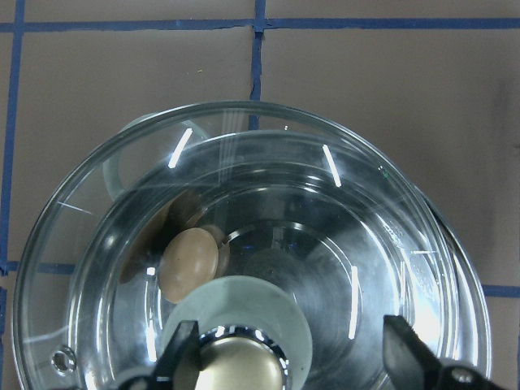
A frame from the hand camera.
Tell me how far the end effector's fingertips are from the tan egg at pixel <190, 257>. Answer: around 0.13 metres
